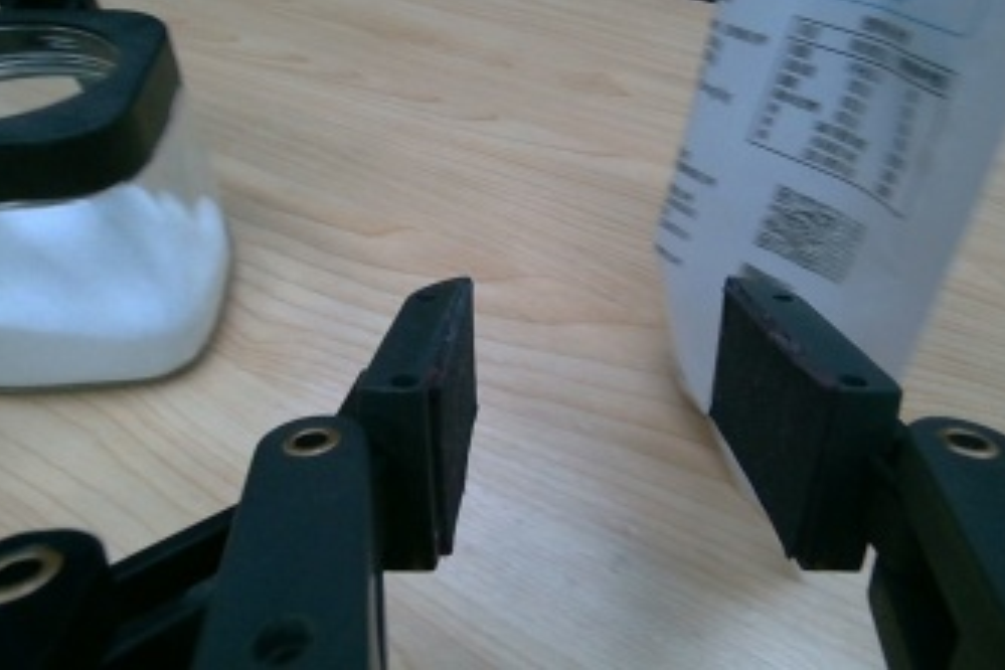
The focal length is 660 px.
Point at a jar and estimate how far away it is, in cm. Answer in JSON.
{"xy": [64, 227], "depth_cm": 17.3}
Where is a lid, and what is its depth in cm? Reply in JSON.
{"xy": [43, 155], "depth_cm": 13.7}
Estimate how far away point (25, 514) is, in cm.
16.1
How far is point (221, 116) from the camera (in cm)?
30.6
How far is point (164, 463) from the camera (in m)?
0.17
